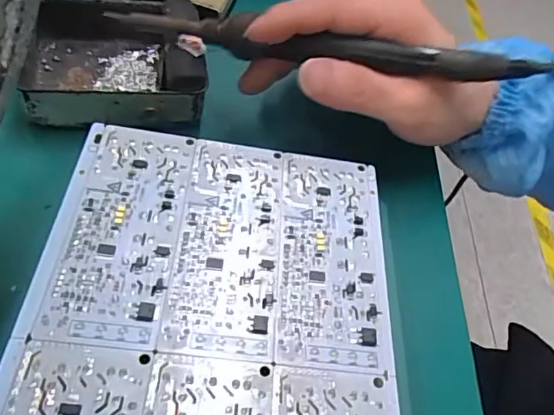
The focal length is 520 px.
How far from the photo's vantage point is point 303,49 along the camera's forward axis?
24.9cm

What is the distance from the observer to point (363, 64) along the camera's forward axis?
24.1cm

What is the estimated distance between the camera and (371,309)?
0.21 metres

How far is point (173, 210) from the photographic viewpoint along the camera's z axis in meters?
0.22

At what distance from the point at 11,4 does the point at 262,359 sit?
148 millimetres

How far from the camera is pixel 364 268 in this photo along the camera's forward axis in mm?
219

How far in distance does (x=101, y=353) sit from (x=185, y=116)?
13.6 cm

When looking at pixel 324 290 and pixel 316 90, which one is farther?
pixel 316 90

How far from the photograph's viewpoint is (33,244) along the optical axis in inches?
9.00

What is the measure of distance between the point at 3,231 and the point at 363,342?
0.16m

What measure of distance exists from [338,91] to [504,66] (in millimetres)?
77

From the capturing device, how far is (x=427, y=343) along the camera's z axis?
0.855 ft

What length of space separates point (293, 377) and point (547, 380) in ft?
1.01

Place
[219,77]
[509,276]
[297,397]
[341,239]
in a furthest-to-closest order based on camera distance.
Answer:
[509,276] > [219,77] > [341,239] > [297,397]

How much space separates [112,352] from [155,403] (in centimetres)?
2.4

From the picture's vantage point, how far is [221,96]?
290 mm

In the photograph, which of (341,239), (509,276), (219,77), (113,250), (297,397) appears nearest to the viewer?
(297,397)

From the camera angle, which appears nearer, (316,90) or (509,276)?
(316,90)

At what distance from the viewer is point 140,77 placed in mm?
293

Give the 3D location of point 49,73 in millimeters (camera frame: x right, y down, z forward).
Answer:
(-127, -75, 288)

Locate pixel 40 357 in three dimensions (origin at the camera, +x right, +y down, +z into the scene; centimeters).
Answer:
(-7.9, 5.0, 17.5)

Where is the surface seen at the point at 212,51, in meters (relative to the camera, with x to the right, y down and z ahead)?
(-0.034, -0.082, 0.270)
